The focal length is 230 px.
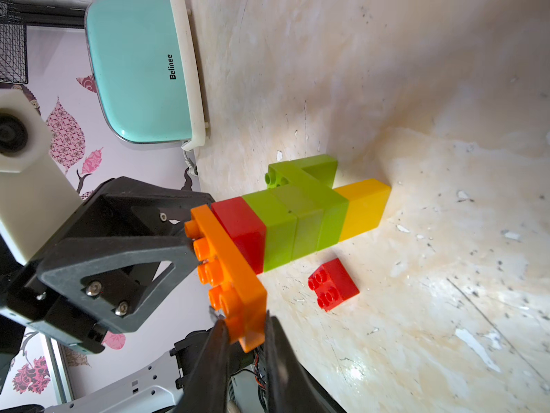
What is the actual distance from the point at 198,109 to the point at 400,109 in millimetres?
393

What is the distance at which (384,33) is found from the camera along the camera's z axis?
0.146 m

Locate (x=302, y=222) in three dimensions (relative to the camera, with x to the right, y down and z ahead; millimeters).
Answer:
(14, 8, 134)

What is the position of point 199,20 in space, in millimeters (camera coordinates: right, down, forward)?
(-140, -320, 400)

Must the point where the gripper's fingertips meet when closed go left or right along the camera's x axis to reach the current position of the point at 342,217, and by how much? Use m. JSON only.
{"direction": "right", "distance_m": 0.053}

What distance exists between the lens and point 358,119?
174 millimetres

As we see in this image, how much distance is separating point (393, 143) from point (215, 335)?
5.76 inches

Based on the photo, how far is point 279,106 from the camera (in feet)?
0.816

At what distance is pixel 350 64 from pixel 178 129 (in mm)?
368

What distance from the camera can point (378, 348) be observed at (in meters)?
0.205

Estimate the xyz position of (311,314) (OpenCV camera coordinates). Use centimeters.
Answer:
(4.0, 11.6, 28.1)

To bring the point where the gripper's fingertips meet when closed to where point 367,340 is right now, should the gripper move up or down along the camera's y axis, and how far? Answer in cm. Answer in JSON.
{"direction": "down", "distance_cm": 5.8}

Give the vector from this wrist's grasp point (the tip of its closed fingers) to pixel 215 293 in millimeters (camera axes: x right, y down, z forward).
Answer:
(-16, -11, 6)

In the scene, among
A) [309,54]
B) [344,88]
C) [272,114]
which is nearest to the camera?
[344,88]

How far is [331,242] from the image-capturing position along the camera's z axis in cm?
15.7

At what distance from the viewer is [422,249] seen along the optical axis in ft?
0.514

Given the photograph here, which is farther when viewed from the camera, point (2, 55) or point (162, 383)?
point (2, 55)

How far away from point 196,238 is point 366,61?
0.152 metres

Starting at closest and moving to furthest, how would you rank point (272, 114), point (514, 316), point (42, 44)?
point (514, 316)
point (272, 114)
point (42, 44)

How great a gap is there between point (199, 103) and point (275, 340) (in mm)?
455

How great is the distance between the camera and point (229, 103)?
1.176ft

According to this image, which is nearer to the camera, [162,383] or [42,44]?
[162,383]

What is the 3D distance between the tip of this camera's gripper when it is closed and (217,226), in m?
0.046

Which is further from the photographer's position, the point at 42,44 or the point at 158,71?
the point at 42,44

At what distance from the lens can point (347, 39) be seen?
167 millimetres

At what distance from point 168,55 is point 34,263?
1.391ft

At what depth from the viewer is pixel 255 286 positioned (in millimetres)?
89
